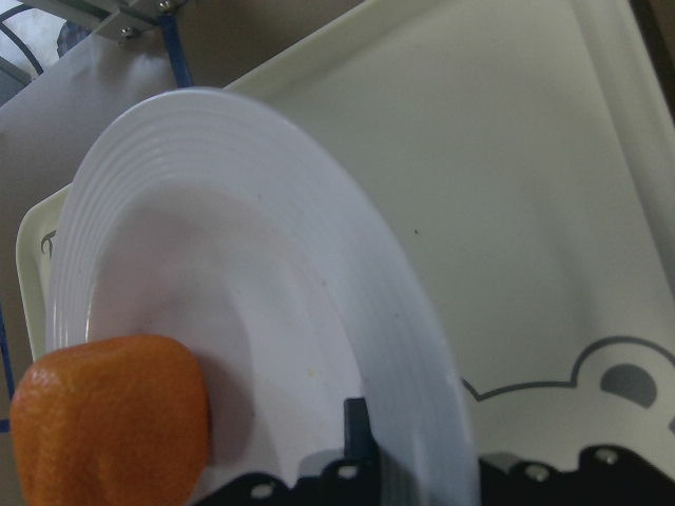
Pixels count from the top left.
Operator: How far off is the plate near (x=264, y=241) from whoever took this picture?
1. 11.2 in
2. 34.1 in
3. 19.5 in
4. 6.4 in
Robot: 4. 6.4 in
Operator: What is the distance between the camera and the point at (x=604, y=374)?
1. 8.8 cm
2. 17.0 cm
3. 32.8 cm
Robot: 2. 17.0 cm
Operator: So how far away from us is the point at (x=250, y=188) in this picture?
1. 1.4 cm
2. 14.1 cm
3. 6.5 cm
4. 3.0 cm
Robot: 2. 14.1 cm
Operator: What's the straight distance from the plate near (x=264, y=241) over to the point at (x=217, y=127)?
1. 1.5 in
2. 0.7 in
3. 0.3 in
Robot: 1. 1.5 in
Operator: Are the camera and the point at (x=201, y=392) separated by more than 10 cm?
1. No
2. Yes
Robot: 2. Yes
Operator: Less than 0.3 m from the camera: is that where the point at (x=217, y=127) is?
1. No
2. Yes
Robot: 2. Yes
